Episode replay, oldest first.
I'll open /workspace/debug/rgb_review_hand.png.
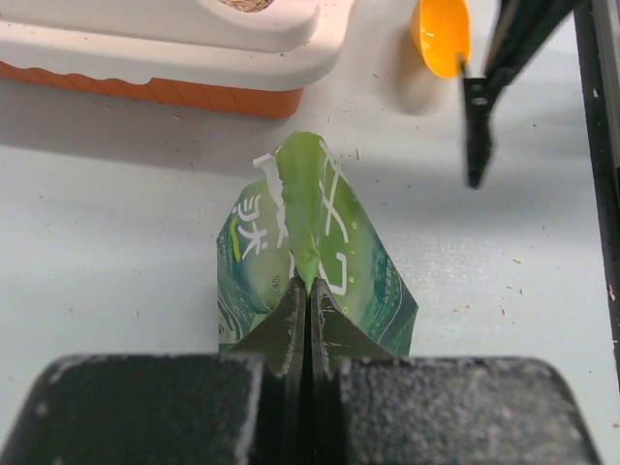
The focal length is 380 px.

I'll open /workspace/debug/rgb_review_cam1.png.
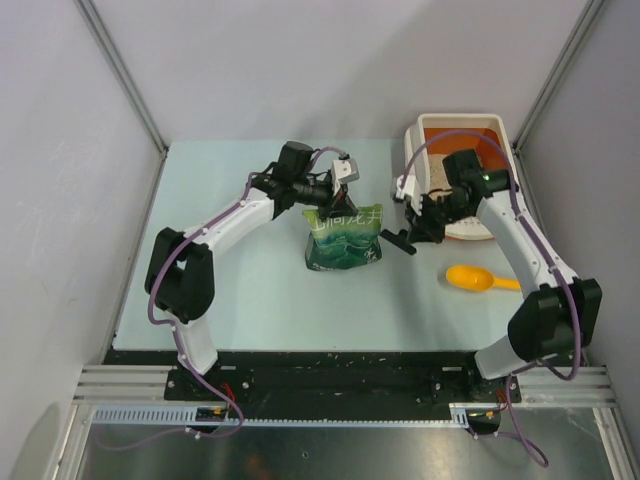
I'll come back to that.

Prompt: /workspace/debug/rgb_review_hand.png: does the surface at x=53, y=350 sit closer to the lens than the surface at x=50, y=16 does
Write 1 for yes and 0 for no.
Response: 0

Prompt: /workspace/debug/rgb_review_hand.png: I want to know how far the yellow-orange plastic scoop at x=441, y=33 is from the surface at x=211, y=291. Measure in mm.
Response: 331

